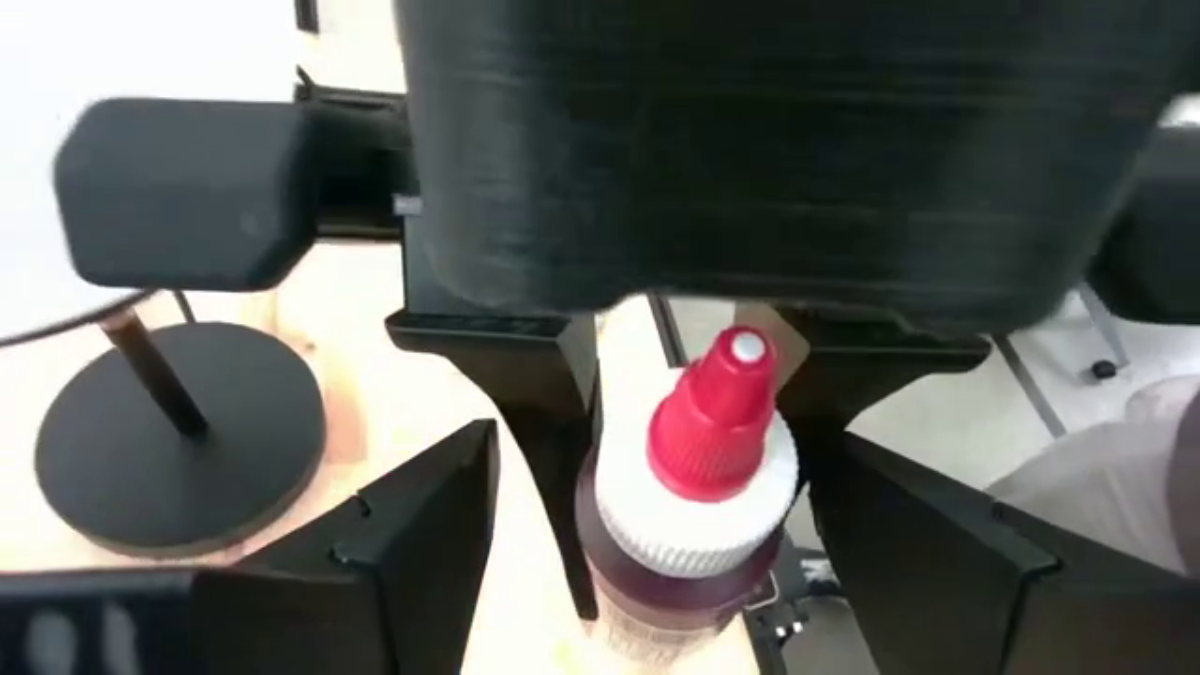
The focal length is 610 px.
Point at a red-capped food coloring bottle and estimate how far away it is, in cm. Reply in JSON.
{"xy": [685, 494], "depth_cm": 7.7}
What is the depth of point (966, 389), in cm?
191.1
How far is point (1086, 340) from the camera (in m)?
2.185
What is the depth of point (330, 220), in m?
0.106
